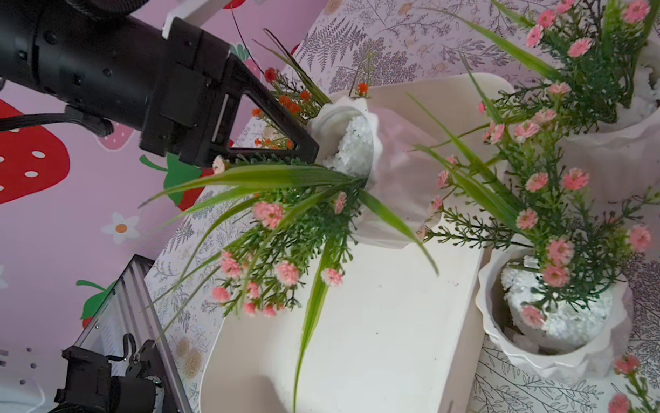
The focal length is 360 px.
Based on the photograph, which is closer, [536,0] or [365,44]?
[536,0]

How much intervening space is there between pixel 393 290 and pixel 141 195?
1.816 feet

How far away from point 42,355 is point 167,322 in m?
0.20

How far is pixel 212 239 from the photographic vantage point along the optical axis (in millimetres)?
612

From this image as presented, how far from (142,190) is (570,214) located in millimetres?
714

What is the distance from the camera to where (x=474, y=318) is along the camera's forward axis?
252 mm

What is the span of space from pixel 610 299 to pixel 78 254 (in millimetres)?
803

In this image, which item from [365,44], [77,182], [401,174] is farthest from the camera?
[77,182]

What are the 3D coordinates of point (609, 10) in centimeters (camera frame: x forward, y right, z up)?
(21.0, 16.2, 10.5)

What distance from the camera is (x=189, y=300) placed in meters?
0.58

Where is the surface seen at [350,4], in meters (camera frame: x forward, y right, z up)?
(0.644, 0.038, 0.312)

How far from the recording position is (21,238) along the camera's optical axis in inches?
25.29

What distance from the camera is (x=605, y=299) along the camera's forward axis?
19.5 cm

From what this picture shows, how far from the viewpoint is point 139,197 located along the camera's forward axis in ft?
2.34

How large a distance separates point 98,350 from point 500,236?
0.75m

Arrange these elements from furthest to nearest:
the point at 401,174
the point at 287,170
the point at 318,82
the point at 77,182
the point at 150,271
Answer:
the point at 150,271
the point at 77,182
the point at 318,82
the point at 401,174
the point at 287,170

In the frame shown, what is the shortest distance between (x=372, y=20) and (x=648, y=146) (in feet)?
1.46

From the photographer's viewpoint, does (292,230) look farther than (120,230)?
No

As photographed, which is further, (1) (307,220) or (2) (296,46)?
(2) (296,46)

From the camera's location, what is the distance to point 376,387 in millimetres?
334

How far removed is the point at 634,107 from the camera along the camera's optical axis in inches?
9.49

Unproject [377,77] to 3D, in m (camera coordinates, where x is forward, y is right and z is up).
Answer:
(0.526, 0.068, 0.166)

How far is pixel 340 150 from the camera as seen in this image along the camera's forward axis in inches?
9.35
